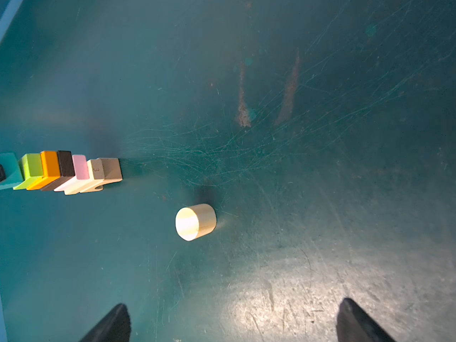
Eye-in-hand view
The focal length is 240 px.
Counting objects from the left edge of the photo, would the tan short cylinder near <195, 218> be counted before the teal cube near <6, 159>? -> no
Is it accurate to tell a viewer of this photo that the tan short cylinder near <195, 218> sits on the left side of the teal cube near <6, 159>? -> no
